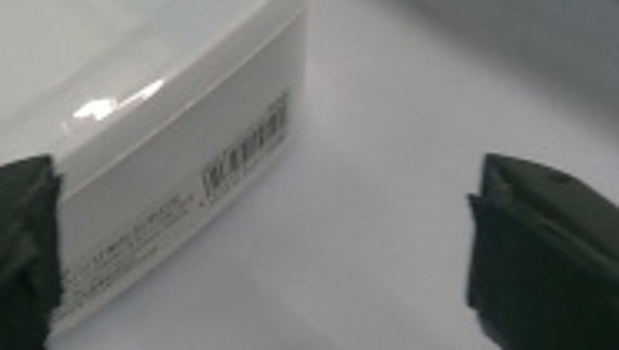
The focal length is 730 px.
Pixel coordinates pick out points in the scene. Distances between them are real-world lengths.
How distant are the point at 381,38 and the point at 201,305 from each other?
0.295 ft

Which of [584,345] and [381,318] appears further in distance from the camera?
[381,318]

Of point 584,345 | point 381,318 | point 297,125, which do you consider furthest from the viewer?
point 297,125

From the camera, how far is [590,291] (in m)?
0.080

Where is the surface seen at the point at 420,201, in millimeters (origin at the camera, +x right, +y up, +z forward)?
(26, -6, 179)

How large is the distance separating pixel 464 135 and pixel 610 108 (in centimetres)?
3.7

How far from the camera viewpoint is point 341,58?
7.92 inches

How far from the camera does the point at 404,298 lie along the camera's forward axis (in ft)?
0.546

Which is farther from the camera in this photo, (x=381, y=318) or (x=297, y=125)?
(x=297, y=125)

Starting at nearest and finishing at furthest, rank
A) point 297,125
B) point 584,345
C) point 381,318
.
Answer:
point 584,345 → point 381,318 → point 297,125

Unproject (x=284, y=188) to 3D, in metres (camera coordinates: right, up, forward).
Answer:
(-0.007, -0.003, 0.181)

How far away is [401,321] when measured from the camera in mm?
164

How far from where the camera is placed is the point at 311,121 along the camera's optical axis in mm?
191

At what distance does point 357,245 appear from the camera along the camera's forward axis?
17.3 centimetres

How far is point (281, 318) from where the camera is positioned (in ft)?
0.537

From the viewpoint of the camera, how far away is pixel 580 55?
20.0 cm

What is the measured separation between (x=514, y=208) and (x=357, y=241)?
0.081 meters

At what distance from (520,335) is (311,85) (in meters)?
0.114

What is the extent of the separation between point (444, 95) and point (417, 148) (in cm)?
1.8

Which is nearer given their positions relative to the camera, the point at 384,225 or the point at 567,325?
the point at 567,325

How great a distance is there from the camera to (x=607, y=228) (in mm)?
85

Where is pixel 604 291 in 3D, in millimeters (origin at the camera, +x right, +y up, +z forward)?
(29, -12, 78)

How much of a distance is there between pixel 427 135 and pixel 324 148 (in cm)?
2.6
